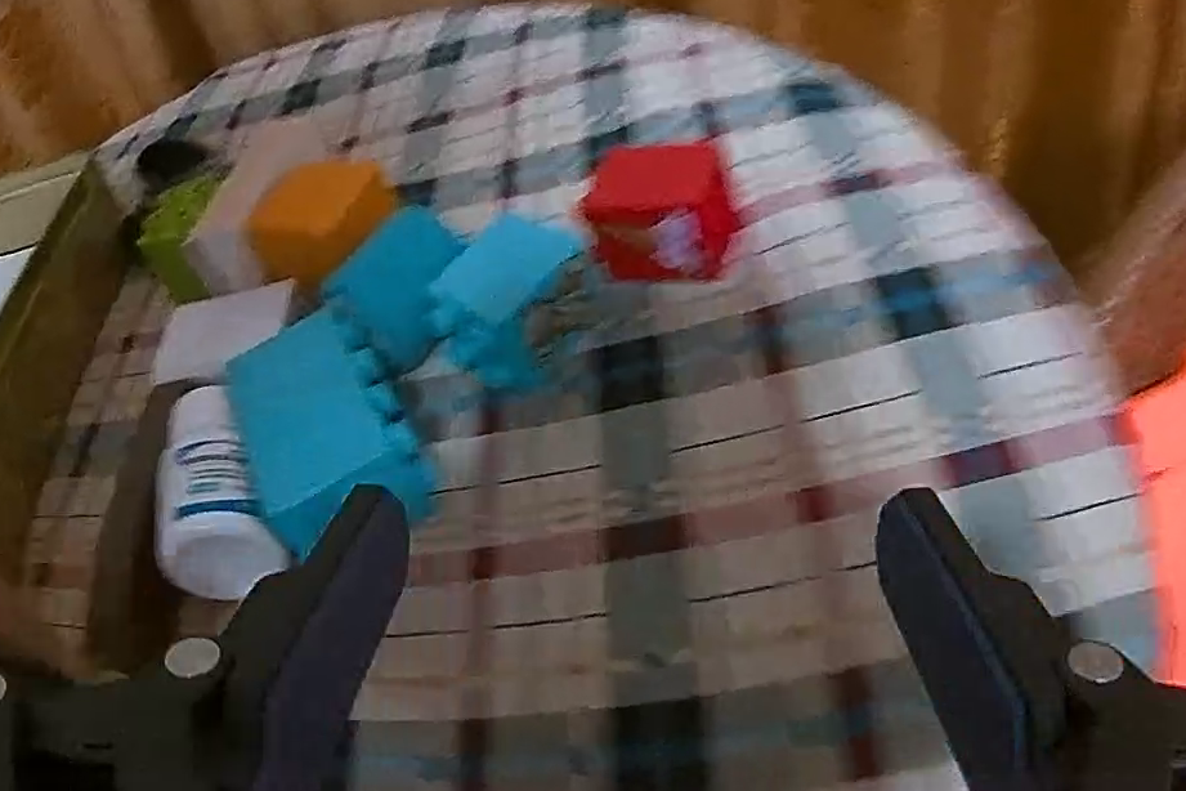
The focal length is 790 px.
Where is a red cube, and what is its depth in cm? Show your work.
Pixel: (662, 211)
Endpoints: (582, 217), (735, 207)
Apparent size = √((735 − 582)² + (217 − 207)²) = 153 px
Actual size ≈ 4.7 cm
Distance from the camera = focal length × actual size ÷ apparent size = 790 × 4.7 ÷ 153 = 24.3 cm
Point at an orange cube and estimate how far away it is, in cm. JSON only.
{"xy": [304, 229], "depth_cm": 24.4}
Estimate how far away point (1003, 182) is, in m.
0.691
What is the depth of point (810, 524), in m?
0.175
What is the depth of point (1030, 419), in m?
0.179
